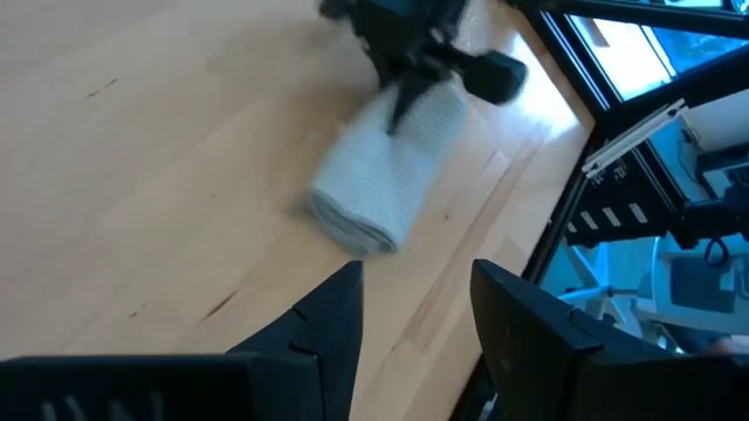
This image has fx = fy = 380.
Query: Measure the sideways offset of the cloth @ x=378, y=173 from the jaws. Reply in plain English.
Result: I'd say 1.1 centimetres left.
